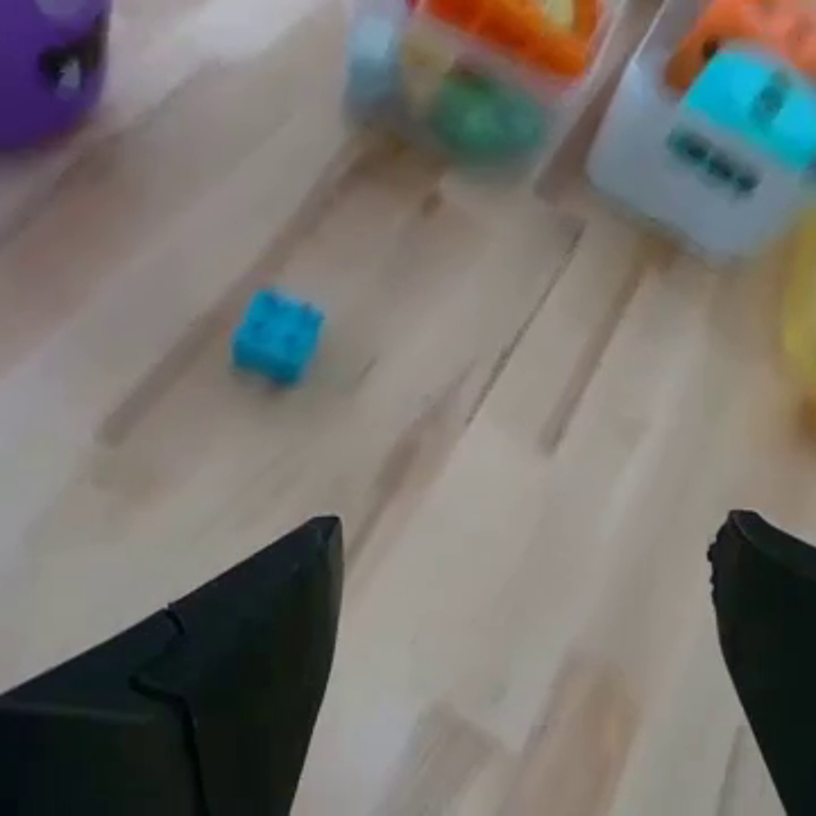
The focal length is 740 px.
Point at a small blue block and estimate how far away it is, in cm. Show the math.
Position in the image: (275, 341)
Opposite edges: (262, 373), (293, 300)
Span in the image = √((293 - 262)² + (373 - 300)²) = 79 px
True span ≈ 3.6 cm
Distance from the camera = focal length × true span / span in the image = 740 × 3.6 / 79 = 33.7 cm
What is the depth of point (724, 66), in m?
0.423
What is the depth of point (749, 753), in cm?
32.5
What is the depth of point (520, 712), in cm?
30.4
